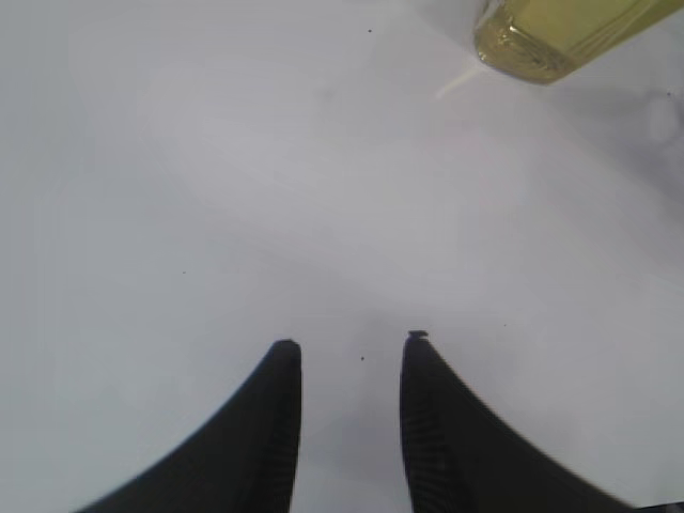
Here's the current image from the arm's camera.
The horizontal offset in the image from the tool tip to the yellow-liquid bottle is 0.095 meters right.
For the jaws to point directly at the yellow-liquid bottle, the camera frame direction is up.
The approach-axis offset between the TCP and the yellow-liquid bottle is 0.188 meters.
